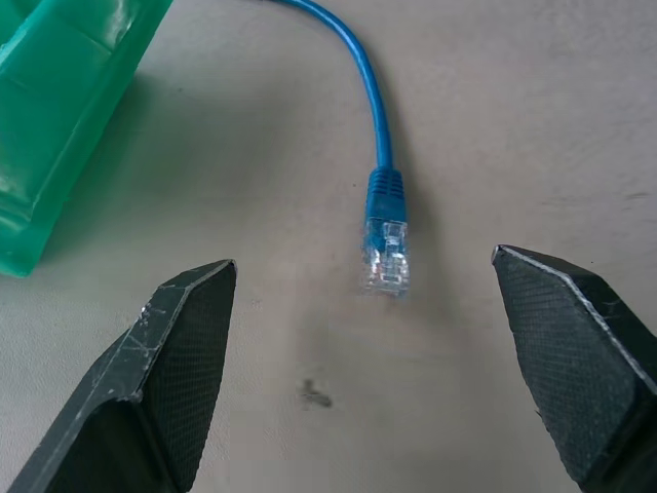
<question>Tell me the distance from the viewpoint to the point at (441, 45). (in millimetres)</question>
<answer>168</answer>
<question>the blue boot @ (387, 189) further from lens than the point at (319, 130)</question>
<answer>No.</answer>
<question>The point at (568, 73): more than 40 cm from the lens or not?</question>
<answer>No.</answer>
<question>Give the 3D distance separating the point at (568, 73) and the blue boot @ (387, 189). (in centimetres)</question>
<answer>9.6</answer>
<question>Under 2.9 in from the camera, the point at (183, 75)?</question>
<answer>No.</answer>
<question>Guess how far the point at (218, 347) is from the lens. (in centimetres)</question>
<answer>8.5</answer>
